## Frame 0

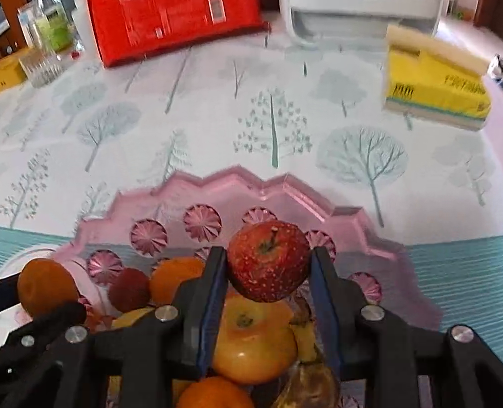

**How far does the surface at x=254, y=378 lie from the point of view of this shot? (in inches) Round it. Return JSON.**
{"result_in": 6}

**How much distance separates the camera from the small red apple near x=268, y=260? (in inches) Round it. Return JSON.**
{"result_in": 4}

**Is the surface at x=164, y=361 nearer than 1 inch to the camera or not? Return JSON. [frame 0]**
{"result": false}

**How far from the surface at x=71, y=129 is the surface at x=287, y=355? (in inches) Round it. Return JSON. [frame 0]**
{"result_in": 16}

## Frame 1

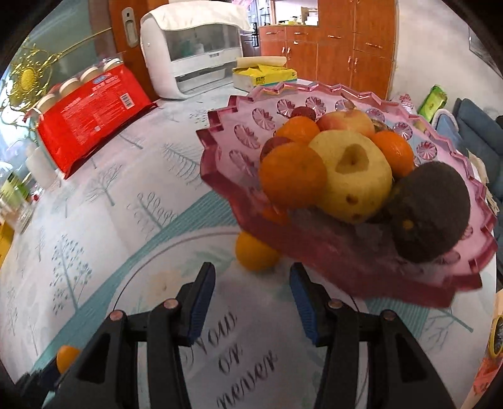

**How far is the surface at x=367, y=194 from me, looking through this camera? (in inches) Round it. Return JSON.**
{"result_in": 4}

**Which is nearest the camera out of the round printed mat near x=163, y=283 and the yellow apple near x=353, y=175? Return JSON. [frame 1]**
{"result": "yellow apple"}

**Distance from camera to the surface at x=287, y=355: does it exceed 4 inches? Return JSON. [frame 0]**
{"result": true}

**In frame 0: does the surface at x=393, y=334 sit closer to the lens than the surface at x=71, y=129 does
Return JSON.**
{"result": true}

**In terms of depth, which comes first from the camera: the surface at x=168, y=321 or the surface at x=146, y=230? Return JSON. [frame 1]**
{"result": "surface at x=168, y=321"}

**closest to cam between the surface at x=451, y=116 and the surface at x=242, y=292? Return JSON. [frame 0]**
{"result": "surface at x=242, y=292"}

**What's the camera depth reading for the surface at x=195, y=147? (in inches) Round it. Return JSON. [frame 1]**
{"result_in": 10}

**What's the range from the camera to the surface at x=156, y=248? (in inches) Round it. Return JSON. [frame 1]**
{"result_in": 6}

